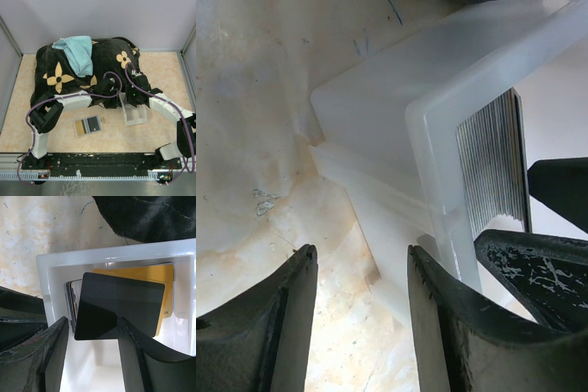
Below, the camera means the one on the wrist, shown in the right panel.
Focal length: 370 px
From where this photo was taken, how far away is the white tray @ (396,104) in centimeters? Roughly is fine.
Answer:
10 centimeters
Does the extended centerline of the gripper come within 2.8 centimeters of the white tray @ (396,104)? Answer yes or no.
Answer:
no
